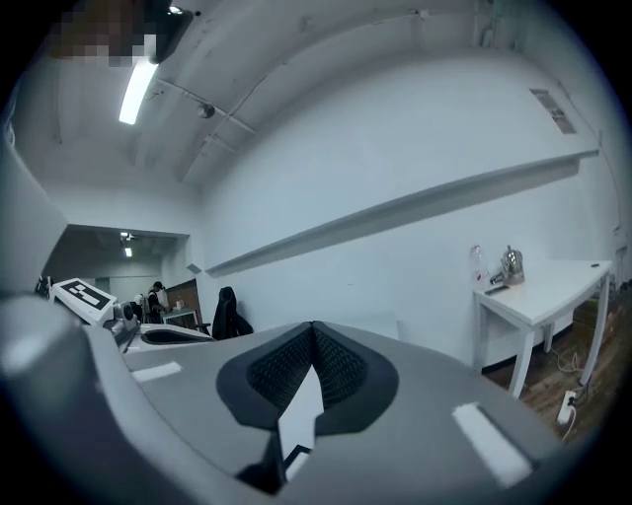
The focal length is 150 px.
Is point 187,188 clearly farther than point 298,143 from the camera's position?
Yes

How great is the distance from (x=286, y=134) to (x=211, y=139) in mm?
1031

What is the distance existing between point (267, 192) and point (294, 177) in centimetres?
35.4

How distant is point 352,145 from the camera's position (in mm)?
989

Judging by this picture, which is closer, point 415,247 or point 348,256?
point 415,247

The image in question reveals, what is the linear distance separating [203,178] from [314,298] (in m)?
2.840

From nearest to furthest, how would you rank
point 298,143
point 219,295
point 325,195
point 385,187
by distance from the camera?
1. point 385,187
2. point 325,195
3. point 298,143
4. point 219,295

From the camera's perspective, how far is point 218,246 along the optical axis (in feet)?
6.138

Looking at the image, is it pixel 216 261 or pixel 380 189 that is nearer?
pixel 380 189

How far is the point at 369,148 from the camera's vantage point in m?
0.925

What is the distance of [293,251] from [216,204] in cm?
156.2

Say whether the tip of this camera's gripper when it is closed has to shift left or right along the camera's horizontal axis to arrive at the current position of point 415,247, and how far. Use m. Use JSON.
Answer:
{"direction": "right", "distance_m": 0.706}

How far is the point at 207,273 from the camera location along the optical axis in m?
2.194

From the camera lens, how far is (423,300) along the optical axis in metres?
0.874

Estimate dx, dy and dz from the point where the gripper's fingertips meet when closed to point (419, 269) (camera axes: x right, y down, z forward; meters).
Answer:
(0.730, 0.082, 0.792)

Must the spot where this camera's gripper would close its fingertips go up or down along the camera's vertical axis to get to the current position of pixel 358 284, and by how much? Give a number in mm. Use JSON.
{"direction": "down", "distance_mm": 213}

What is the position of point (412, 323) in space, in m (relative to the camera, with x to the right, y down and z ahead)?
(0.707, 0.528, 0.898)

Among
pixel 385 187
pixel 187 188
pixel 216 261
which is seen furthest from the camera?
pixel 187 188

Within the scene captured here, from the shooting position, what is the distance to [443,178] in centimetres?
69.5

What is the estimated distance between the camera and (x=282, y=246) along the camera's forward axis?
1486mm

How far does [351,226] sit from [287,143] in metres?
1.069

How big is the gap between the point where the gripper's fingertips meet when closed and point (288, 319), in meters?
1.500

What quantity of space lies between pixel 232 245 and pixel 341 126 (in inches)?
67.23

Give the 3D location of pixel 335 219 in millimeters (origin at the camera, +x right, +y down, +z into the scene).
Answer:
(149, -223, 1050)

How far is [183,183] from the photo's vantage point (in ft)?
6.837

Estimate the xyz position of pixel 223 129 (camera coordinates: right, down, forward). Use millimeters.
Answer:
(-1185, -1576, 1432)

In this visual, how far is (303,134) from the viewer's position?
1.215 m
